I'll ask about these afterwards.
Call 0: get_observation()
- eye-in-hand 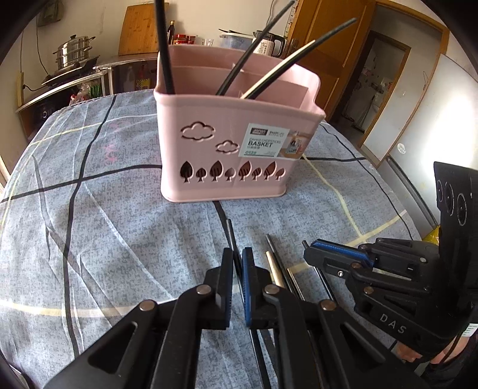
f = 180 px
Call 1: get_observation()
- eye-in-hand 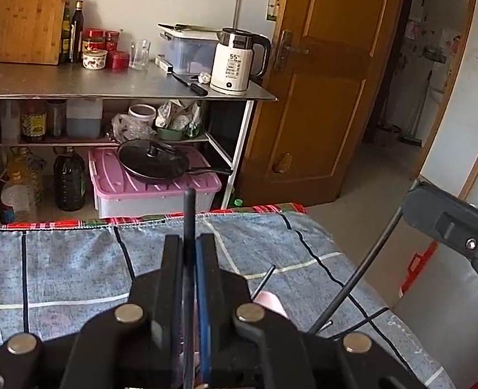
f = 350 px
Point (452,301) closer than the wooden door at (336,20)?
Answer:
yes
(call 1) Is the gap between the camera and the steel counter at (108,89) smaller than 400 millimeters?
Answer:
no
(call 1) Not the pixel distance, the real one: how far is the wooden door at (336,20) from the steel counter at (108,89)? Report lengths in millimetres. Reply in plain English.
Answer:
Measured point to point, the wooden door at (336,20) and the steel counter at (108,89) are 1060 millimeters apart.
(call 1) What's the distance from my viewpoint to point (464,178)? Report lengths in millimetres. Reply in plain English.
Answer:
The camera sees point (464,178) at a depth of 2414 millimeters.
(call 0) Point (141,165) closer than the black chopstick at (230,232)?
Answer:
no
